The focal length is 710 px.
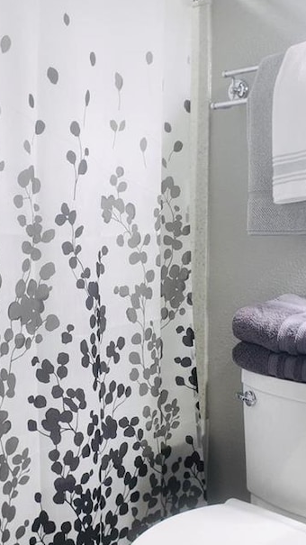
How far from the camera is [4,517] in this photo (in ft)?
5.42

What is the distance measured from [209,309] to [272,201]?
1.54 feet

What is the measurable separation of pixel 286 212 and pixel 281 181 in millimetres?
94

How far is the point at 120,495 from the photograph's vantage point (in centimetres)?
197

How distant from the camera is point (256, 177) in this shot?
75.5 inches

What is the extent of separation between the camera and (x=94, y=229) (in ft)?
5.99

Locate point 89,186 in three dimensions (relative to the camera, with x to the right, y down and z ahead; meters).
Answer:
(-0.16, -0.22, 1.81)

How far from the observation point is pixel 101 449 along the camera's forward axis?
1.89 m

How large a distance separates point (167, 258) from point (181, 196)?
7.4 inches

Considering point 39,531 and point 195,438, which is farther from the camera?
point 195,438

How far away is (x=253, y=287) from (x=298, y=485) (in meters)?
0.61

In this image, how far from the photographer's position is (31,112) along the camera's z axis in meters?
1.66

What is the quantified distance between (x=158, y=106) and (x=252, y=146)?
0.29m

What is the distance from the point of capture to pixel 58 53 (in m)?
1.72

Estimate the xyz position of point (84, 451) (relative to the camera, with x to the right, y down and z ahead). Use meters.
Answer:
(-0.18, 0.47, 1.83)

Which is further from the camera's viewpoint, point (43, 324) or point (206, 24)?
point (206, 24)

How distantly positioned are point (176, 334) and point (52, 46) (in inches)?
34.7

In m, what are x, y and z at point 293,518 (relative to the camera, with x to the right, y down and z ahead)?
(0.35, 0.62, 1.77)

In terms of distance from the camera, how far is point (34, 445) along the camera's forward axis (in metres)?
1.71

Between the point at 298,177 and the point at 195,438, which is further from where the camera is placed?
the point at 195,438

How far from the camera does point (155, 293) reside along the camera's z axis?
202 centimetres
